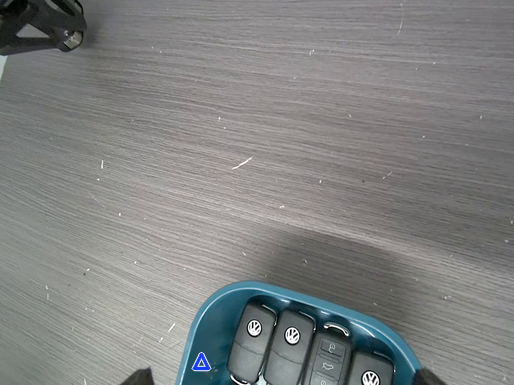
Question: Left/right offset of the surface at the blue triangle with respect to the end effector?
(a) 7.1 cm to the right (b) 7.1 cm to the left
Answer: (b) 7.1 cm to the left

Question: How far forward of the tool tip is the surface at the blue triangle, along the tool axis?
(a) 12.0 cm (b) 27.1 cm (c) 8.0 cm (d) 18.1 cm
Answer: (c) 8.0 cm

